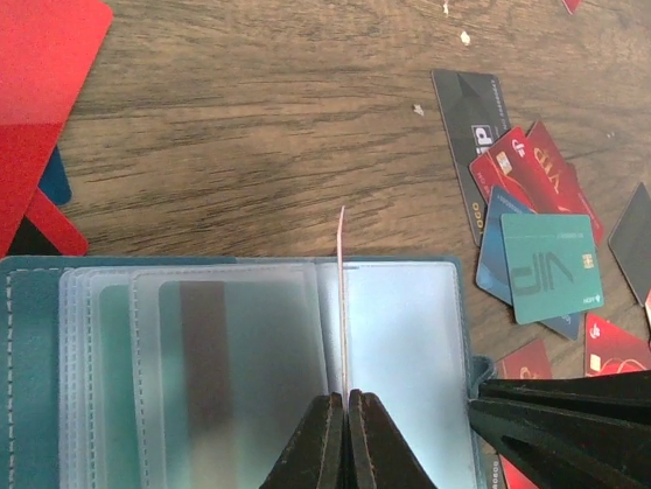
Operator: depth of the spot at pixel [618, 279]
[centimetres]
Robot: 28.5 cm
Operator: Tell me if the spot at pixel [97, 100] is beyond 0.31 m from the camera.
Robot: no
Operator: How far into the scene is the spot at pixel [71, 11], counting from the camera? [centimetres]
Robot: 12.7 cm
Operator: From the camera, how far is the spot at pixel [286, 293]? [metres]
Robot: 0.132 m
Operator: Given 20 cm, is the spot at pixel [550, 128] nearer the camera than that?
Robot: no
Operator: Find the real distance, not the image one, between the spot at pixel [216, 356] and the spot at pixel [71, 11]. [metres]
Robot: 0.101 m
